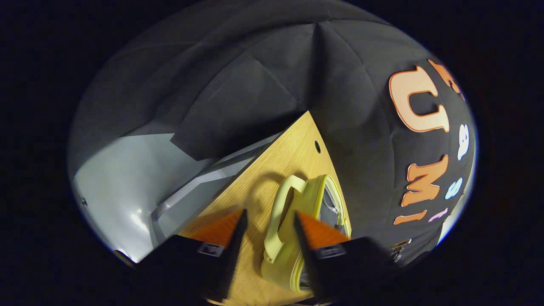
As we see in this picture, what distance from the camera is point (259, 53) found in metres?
0.41

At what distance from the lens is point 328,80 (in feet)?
1.49

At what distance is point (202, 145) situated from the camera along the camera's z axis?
2.752ft

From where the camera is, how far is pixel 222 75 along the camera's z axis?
48.8cm

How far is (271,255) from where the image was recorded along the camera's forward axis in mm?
120

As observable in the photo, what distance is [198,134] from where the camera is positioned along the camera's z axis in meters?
0.75

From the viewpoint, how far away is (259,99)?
593 mm

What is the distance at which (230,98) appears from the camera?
58.5 centimetres

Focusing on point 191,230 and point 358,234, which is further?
point 358,234

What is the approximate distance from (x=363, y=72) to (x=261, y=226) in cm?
65.6

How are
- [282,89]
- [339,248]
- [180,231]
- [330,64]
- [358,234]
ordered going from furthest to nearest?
1. [358,234]
2. [282,89]
3. [330,64]
4. [180,231]
5. [339,248]

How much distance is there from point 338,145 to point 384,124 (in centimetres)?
26.1

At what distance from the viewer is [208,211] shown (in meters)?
0.12

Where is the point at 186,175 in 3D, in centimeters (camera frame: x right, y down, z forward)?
(-64.9, 16.6, 88.1)

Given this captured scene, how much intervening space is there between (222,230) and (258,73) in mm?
629

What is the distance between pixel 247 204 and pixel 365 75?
2.083 feet

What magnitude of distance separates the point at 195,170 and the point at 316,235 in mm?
1066

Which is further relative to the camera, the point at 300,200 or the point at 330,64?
the point at 330,64

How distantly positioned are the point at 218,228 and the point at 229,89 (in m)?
0.64

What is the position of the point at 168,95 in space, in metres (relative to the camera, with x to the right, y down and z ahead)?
(-0.503, -0.336, 0.456)

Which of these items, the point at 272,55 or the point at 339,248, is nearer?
the point at 339,248

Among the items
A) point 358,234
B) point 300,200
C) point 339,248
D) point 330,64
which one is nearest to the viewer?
point 339,248

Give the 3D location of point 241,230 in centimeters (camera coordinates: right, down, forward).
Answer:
(-2.6, 7.4, 10.1)
